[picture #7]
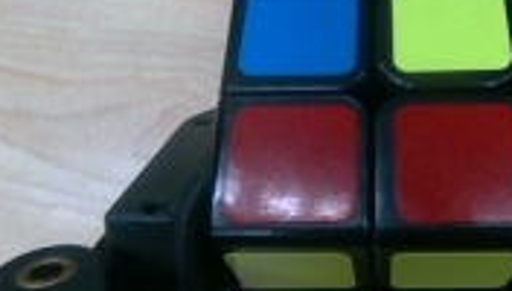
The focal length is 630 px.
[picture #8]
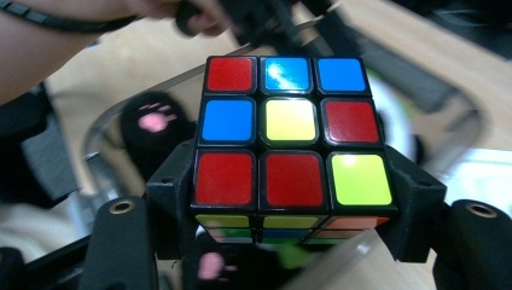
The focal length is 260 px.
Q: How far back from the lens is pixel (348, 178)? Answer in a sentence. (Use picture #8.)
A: Pixel (348, 178) appears at a camera distance of 7.1 centimeters.
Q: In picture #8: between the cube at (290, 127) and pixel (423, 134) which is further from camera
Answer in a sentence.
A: From the camera's viewpoint, the farther of the cube at (290, 127) and pixel (423, 134) is pixel (423, 134).
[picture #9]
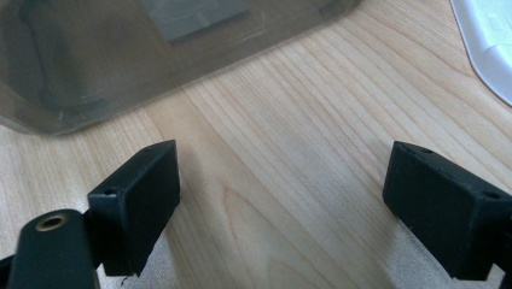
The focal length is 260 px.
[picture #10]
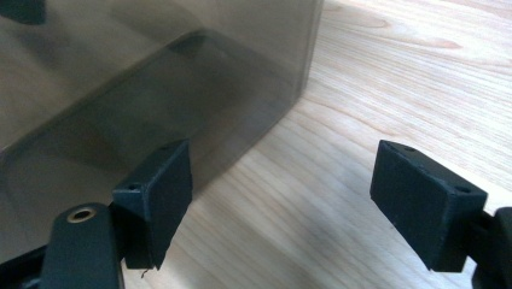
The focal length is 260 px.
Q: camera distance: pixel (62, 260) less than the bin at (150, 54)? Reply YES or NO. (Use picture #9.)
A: YES
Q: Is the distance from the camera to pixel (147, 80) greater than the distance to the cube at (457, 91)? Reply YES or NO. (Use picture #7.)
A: YES
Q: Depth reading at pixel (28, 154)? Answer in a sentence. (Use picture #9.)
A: From where the picture was taken, pixel (28, 154) is about 10.9 centimeters away.
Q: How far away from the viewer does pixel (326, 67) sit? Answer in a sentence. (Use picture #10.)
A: The depth of pixel (326, 67) is 18.3 centimeters.
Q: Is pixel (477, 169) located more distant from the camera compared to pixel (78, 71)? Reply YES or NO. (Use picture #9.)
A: NO
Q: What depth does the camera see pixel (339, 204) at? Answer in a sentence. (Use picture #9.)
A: The estimated depth of pixel (339, 204) from the camera is 9.9 centimeters.
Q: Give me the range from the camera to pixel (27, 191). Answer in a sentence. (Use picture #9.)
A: The photo places pixel (27, 191) at a depth of 10.2 centimeters.
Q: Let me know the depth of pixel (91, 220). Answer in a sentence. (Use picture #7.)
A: The depth of pixel (91, 220) is 13.7 centimeters.
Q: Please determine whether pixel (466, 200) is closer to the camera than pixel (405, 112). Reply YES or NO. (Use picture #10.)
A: YES
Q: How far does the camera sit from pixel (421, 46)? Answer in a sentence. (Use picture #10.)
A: By my estimate, pixel (421, 46) is 18.4 centimeters from the camera.
